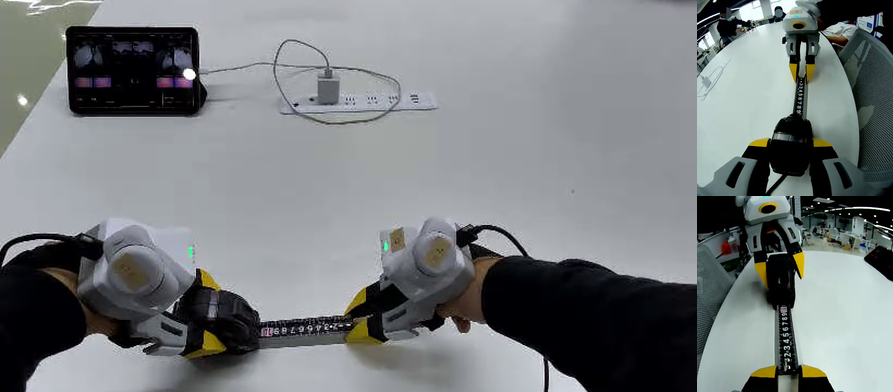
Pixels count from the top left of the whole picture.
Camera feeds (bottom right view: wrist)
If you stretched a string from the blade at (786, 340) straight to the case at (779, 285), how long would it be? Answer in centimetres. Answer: 8.8
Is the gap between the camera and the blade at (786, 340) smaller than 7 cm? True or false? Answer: false
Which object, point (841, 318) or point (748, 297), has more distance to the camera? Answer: point (748, 297)
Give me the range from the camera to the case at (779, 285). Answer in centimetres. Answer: 18.0
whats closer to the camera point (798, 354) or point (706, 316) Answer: point (798, 354)
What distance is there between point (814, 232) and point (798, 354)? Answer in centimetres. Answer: 536.2
